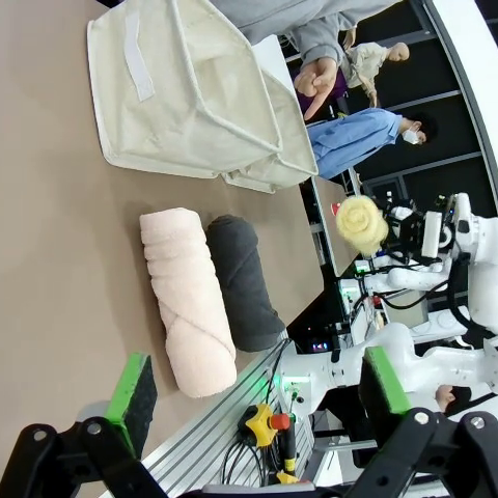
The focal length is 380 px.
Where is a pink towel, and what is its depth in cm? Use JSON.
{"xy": [185, 284], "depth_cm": 40.1}
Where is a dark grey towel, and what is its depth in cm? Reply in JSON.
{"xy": [256, 326], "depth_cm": 53.9}
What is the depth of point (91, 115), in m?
0.393
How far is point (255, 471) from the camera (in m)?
0.802
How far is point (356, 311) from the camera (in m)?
2.123
